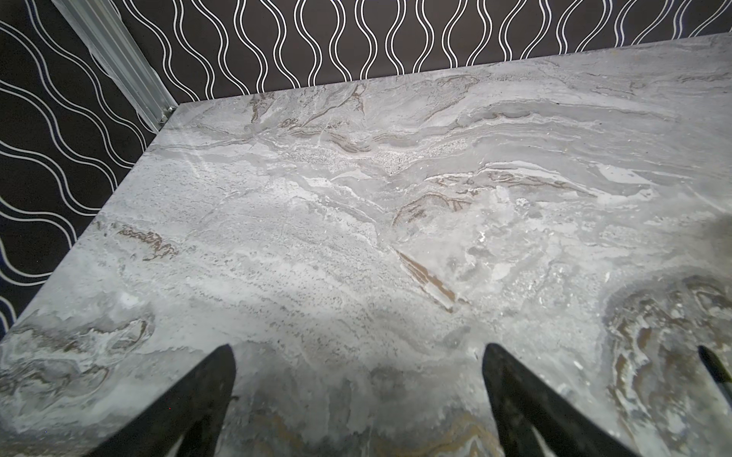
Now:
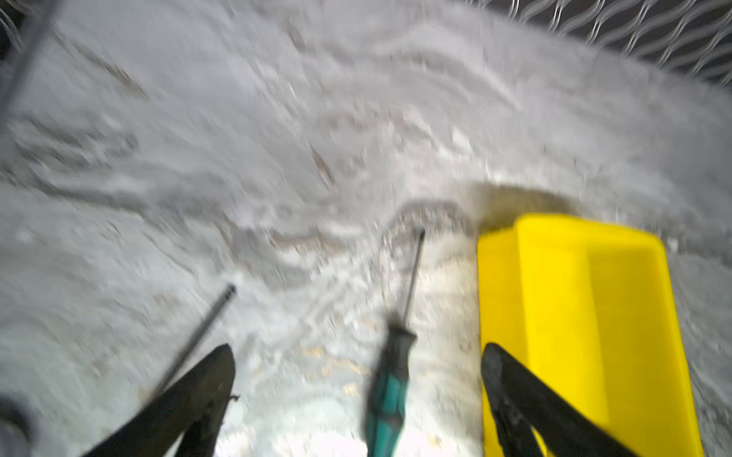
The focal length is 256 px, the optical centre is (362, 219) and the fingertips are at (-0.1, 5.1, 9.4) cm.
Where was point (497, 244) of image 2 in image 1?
out of view
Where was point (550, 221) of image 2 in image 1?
out of view
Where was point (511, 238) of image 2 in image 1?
out of view
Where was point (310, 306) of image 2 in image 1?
out of view
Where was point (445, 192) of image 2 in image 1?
[665, 254]
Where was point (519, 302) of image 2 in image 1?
out of view
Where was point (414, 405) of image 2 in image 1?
out of view
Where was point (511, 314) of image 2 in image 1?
out of view
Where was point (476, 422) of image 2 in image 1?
out of view
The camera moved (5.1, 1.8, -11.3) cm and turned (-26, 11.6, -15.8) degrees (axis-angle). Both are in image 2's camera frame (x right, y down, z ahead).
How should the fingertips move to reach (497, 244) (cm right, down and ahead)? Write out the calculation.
In image 1: out of view, so can't triangulate
Depth by eye ≈ 26.9 cm
Right of the camera = (x - centre x) · depth / focal length = (497 - 362) · 26.9 / 256 = 14.2 cm
Down from the camera = (y - centre y) · depth / focal length = (244 - 219) · 26.9 / 256 = 2.6 cm
Offset = (right, down, depth) - fingertips = (14.2, 2.6, 26.9) - (-0.1, 5.1, 9.4) = (14.3, -2.5, 17.5) cm
Between the fingers? no
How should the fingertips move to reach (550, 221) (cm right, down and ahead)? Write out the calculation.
In image 1: out of view, so can't triangulate
Depth by eye ≈ 24.8 cm
Right of the camera = (x - centre x) · depth / focal length = (550 - 362) · 24.8 / 256 = 18.2 cm
Down from the camera = (y - centre y) · depth / focal length = (221 - 219) · 24.8 / 256 = 0.2 cm
Offset = (right, down, depth) - fingertips = (18.2, 0.2, 24.8) - (-0.1, 5.1, 9.4) = (18.3, -4.9, 15.4) cm
Between the fingers? no
